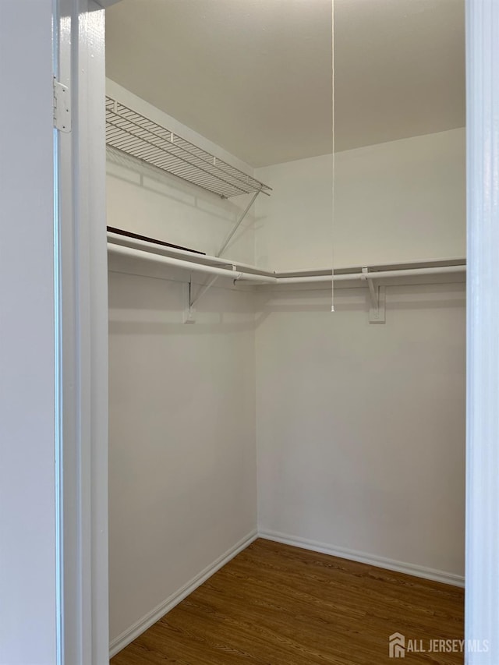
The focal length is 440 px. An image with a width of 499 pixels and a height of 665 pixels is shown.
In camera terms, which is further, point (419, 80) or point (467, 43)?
point (419, 80)

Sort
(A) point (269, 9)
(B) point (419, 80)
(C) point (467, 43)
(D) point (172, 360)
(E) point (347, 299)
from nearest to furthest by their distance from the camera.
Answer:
(C) point (467, 43), (A) point (269, 9), (B) point (419, 80), (D) point (172, 360), (E) point (347, 299)

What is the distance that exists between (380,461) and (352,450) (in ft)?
0.56

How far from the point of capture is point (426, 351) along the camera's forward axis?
2.53m

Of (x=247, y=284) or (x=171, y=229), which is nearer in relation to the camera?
(x=171, y=229)

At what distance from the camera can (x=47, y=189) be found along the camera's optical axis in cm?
91

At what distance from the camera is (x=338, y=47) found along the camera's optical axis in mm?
1667

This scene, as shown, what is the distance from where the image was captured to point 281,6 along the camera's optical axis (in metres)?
1.45

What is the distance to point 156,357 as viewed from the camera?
216cm

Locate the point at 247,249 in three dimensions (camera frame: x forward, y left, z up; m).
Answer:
(2.98, 0.01, 0.56)

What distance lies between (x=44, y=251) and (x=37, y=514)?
1.76 ft

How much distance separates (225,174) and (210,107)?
442mm

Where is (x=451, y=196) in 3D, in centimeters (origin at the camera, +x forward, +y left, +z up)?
(244, -111, 75)

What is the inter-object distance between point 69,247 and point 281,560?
245 cm

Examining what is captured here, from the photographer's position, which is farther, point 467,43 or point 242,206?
point 242,206

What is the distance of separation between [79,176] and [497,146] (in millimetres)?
782

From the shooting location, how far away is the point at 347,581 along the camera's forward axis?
2.48m

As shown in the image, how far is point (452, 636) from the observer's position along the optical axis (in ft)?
6.63

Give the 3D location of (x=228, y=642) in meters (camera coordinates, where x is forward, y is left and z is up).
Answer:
(1.99, 0.10, -1.39)

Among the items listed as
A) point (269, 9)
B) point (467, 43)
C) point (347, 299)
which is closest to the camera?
point (467, 43)

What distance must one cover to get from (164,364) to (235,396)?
29.4 inches

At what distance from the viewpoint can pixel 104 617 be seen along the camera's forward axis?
100cm

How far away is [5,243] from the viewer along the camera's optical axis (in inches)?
36.1
